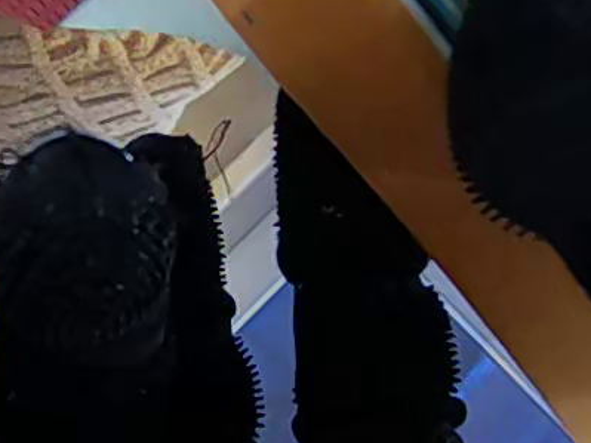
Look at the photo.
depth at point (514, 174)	7.7 cm
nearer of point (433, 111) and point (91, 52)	point (433, 111)
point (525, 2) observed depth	7.7 cm
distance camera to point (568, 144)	7.3 cm
